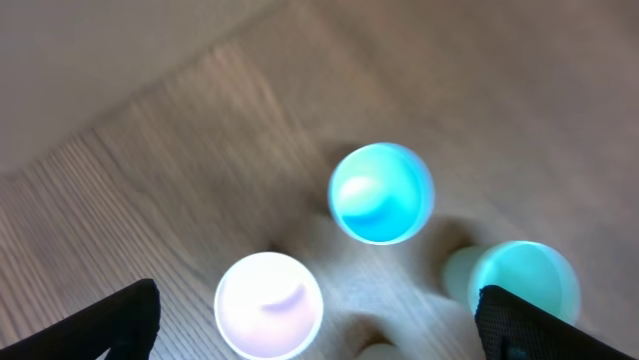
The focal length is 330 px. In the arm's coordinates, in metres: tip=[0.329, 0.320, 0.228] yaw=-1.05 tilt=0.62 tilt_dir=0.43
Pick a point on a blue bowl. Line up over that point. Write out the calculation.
Blue bowl: pixel (380, 186)
Going straight down, the gripper lands at: (305, 253)
Error right in the image ≈ 0.076 m
Error up in the image ≈ 0.067 m
Image right, in the arm's axes = (cos(yaw), sin(yaw)) = (cos(-1.05), sin(-1.05)) = (0.498, -0.867)
Image up, in the arm's axes = (-sin(yaw), cos(yaw)) = (0.867, 0.498)
Move = error right * image right + error up * image up = 0.076 * (0.498, -0.867) + 0.067 * (0.867, 0.498) = (0.096, -0.033) m
New position = tip + move = (0.329, 0.320) + (0.096, -0.033) = (0.425, 0.287) m
Distance to move = sqrt(0.096^2 + (-0.033)^2) = 0.102 m
Already lined up (within 0.02 m)? 0.102 >= 0.02, so no
